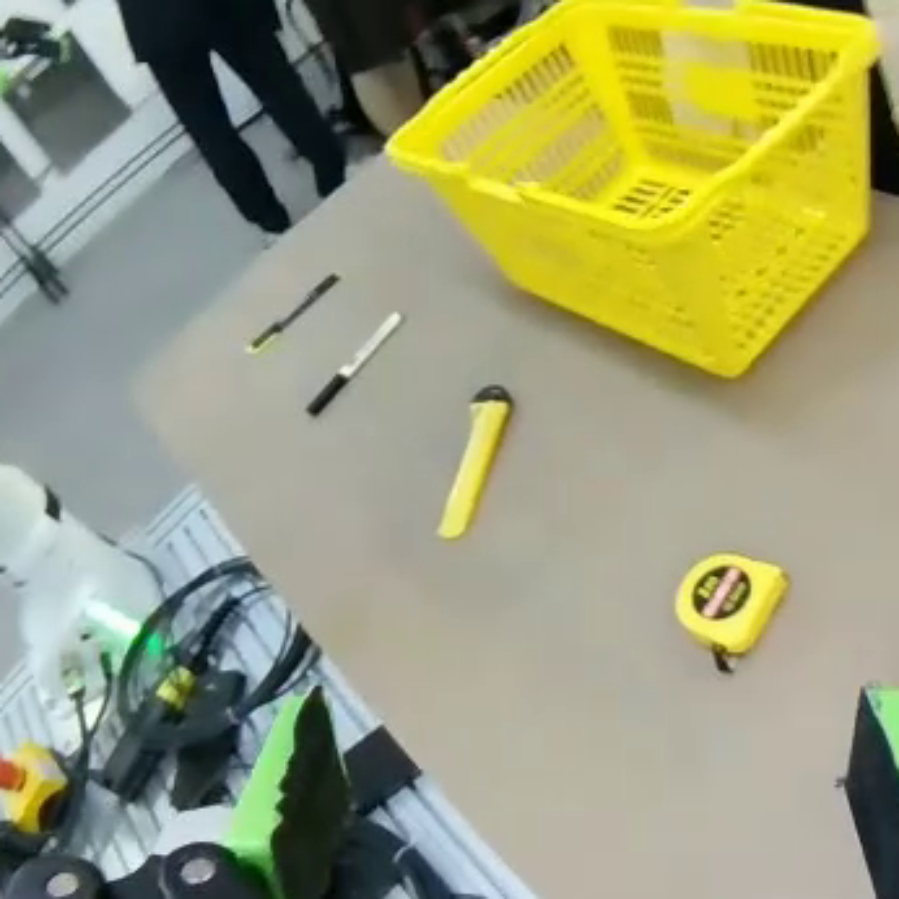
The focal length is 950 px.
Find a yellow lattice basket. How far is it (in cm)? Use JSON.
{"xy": [648, 170], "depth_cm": 90.9}
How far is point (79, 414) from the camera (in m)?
2.95
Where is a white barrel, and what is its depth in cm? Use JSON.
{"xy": [354, 362], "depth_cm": 101.7}
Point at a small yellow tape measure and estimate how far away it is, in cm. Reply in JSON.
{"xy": [728, 604], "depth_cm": 57.0}
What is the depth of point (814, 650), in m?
0.56
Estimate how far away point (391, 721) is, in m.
0.69
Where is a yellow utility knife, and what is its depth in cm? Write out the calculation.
Position in the image: (471, 458)
Endpoints: (447, 539), (498, 389)
Span in pixels = √((498 − 447)² + (539 − 389)²) = 158 px
Real span ≈ 14.3 cm
Distance from the camera = focal length × real span ÷ span in pixels = 950 × 14.3 ÷ 158 = 86.0 cm
